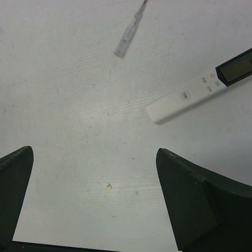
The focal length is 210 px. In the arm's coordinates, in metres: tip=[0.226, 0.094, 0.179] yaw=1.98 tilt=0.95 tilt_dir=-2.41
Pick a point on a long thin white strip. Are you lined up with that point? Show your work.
Long thin white strip: pixel (130, 34)
Where the gripper would land, going straight down: (143, 139)
Offset right in the picture ≈ -0.019 m
Offset up in the picture ≈ 0.163 m
Picture right, in the arm's axes = (cos(yaw), sin(yaw)) = (cos(1.98), sin(1.98)) = (-0.398, 0.917)
Picture up, in the arm's axes = (-sin(yaw), cos(yaw)) = (-0.917, -0.398)
Move = offset right × picture right + offset up × picture up = -0.019 × (-0.398, 0.917) + 0.163 × (-0.917, -0.398) = (-0.142, -0.082) m
Goal = tip + move = (0.226, 0.094) + (-0.142, -0.082) = (0.084, 0.012) m
Length of the move = √((-0.142)² + (-0.082)²) = 0.164 m
Lined up (within 0.02 m)? 0.164 ≥ 0.02, so no
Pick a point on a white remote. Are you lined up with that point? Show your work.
White remote: pixel (206, 84)
Where the gripper would land, going straight down: (143, 139)
Offset right in the picture ≈ 0.085 m
Offset up in the picture ≈ 0.073 m
Picture right, in the arm's axes = (cos(yaw), sin(yaw)) = (cos(1.98), sin(1.98)) = (-0.398, 0.917)
Picture up, in the arm's axes = (-sin(yaw), cos(yaw)) = (-0.917, -0.398)
Move = offset right × picture right + offset up × picture up = 0.085 × (-0.398, 0.917) + 0.073 × (-0.917, -0.398) = (-0.101, 0.049) m
Goal = tip + move = (0.226, 0.094) + (-0.101, 0.049) = (0.125, 0.143) m
Length of the move = √((-0.101)² + 0.049²) = 0.112 m
Lined up (within 0.02 m)? 0.112 ≥ 0.02, so no
